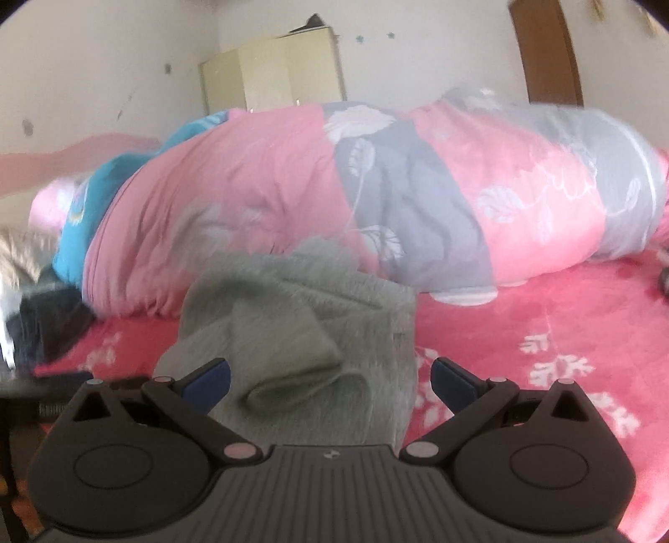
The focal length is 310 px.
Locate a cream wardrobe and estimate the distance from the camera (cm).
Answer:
[272,75], 186.8 cm

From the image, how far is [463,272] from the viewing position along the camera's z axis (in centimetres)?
36.5

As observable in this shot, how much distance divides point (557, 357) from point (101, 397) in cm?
34.0

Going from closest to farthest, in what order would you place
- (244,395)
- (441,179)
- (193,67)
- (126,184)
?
(244,395) → (441,179) → (126,184) → (193,67)

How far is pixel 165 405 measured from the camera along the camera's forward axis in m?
0.07

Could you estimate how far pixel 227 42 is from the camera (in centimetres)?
207.4

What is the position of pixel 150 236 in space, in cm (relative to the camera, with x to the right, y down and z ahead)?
(-29.0, -7.3, 43.2)

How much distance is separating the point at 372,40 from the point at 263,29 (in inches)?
38.08

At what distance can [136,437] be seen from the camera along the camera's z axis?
53mm

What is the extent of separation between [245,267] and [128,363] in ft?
0.85

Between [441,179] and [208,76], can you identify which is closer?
[441,179]

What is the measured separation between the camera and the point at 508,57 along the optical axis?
187.9 cm

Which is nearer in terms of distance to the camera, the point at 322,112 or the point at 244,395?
the point at 244,395

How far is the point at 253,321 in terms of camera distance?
0.745 ft

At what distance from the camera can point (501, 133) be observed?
0.36 meters

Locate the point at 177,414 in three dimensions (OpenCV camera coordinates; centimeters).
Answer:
(-3.9, 3.4, 6.7)

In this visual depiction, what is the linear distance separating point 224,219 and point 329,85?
77.81 inches

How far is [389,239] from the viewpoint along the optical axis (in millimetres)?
368
